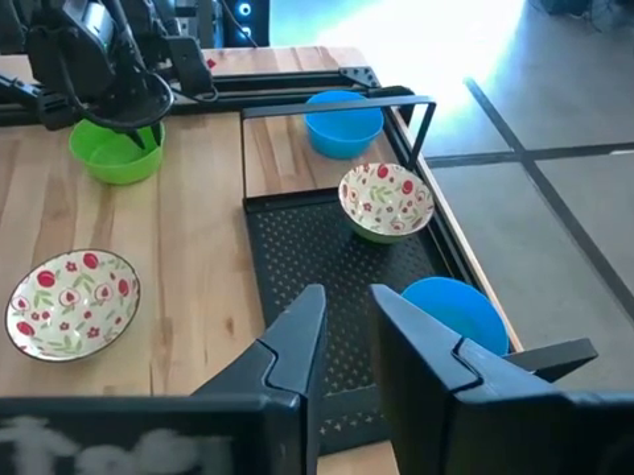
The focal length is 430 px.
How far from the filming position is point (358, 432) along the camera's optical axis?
0.41m

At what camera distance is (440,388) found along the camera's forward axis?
6.4 centimetres

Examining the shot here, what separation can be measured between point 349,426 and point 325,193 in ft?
0.99

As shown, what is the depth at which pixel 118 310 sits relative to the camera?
451 mm

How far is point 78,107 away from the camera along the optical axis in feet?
1.23

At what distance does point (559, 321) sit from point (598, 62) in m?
2.07

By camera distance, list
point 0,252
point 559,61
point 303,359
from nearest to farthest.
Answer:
point 303,359, point 0,252, point 559,61

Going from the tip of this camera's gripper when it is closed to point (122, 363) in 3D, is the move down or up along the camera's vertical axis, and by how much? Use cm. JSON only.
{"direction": "down", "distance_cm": 10.9}

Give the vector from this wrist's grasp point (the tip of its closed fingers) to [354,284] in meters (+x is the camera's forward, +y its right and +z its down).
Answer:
(0.402, 0.035, 0.037)

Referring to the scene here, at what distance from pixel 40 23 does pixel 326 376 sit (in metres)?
0.40

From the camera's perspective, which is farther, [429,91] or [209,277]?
[429,91]

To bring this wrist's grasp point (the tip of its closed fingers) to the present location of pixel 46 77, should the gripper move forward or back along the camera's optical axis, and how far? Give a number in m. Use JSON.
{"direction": "forward", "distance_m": 0.246}

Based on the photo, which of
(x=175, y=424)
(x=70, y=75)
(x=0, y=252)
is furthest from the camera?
(x=0, y=252)

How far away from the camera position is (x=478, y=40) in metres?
2.73

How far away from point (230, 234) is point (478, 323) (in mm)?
309

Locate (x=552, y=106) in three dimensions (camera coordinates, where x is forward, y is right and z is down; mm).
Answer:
(2338, 1290, -719)

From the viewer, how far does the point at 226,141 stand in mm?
647

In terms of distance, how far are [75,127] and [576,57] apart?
3.07 meters

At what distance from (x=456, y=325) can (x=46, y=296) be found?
431 millimetres

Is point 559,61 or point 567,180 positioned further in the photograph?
point 559,61

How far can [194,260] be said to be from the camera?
51.3 cm

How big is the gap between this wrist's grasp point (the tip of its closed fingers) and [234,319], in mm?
384

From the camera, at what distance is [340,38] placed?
257.8cm

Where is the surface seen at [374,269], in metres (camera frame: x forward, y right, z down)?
(0.525, 0.070, 0.039)

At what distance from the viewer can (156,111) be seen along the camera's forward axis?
1.377 ft

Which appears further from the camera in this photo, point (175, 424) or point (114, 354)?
point (114, 354)

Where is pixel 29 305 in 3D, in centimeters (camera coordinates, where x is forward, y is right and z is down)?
(42.0, -28.3, 6.7)
